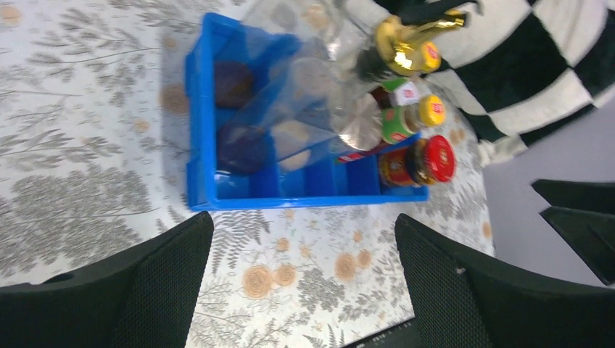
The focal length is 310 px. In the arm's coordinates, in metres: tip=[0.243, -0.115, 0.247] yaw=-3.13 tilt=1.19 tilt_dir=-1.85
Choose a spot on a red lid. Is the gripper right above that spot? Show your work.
Red lid: pixel (439, 150)
Going straight down, the gripper lands at: (178, 234)
Gap right in the picture ≈ 0.284 m
Gap up in the picture ≈ 0.112 m
Picture right, in the arm's axes = (cos(yaw), sin(yaw)) = (cos(-3.13), sin(-3.13)) = (-1.000, -0.012)
Picture up, in the arm's axes = (-sin(yaw), cos(yaw)) = (0.012, -1.000)
Move = gap right × picture right + gap up × picture up = 0.284 × (-1.000, -0.012) + 0.112 × (0.012, -1.000) = (-0.283, -0.115) m
New position = tip + move = (0.243, -0.115) + (-0.283, -0.115) = (-0.040, -0.230) m
Length of the move = √((-0.283)² + (-0.115)²) = 0.305 m
Lined up (within 0.02 m)? 0.305 ≥ 0.02, so no
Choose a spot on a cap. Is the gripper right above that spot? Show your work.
Cap: pixel (432, 112)
Going straight down, the gripper lands at: (178, 234)
Gap right in the picture ≈ 0.186 m
Gap up in the picture ≈ 0.119 m
Picture right, in the arm's axes = (cos(yaw), sin(yaw)) = (cos(-3.13), sin(-3.13)) = (-1.000, -0.012)
Picture up, in the arm's axes = (-sin(yaw), cos(yaw)) = (0.012, -1.000)
Move = gap right × picture right + gap up × picture up = 0.186 × (-1.000, -0.012) + 0.119 × (0.012, -1.000) = (-0.185, -0.121) m
New position = tip + move = (0.243, -0.115) + (-0.185, -0.121) = (0.058, -0.236) m
Length of the move = √((-0.185)² + (-0.121)²) = 0.221 m
Lined up (within 0.02 m)? 0.221 ≥ 0.02, so no
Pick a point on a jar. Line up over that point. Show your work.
Jar: pixel (419, 164)
Going straight down, the gripper lands at: (178, 234)
Gap right in the picture ≈ 0.265 m
Gap up in the picture ≈ 0.093 m
Picture right, in the arm's axes = (cos(yaw), sin(yaw)) = (cos(-3.13), sin(-3.13)) = (-1.000, -0.012)
Picture up, in the arm's axes = (-sin(yaw), cos(yaw)) = (0.012, -1.000)
Move = gap right × picture right + gap up × picture up = 0.265 × (-1.000, -0.012) + 0.093 × (0.012, -1.000) = (-0.264, -0.096) m
New position = tip + move = (0.243, -0.115) + (-0.264, -0.096) = (-0.021, -0.211) m
Length of the move = √((-0.264)² + (-0.096)²) = 0.281 m
Lined up to begin with (within 0.02 m)? 0.281 ≥ 0.02, so no
